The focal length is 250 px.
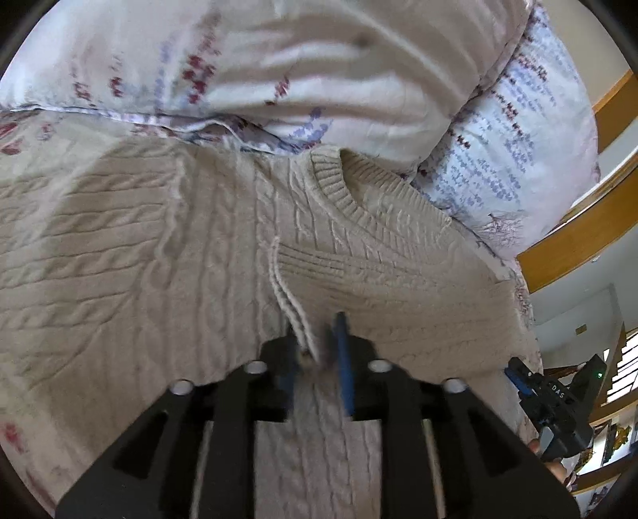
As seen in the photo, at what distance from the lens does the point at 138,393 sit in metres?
0.072

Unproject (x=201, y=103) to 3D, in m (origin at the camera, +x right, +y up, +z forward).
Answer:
(-0.077, 0.104, 0.126)

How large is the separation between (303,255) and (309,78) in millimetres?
118

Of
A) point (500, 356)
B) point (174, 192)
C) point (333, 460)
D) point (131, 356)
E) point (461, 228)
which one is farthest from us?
point (461, 228)

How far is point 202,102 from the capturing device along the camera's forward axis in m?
0.124

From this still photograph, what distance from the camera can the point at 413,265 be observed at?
0.212 m

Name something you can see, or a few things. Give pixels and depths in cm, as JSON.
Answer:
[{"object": "cream sweater", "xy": [140, 260], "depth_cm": 9.8}]

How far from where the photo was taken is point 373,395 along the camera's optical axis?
0.068m

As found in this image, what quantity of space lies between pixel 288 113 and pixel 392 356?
0.181 metres

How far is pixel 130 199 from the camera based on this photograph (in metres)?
0.104

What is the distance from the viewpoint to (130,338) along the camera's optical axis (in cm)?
8.1

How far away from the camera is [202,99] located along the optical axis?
0.122 m

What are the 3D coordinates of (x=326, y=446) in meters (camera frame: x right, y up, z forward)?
(0.005, -0.099, 0.103)

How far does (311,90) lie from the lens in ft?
0.438

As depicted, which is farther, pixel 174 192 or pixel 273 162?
pixel 273 162

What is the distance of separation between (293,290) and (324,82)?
13.5 centimetres

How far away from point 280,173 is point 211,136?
0.064 metres
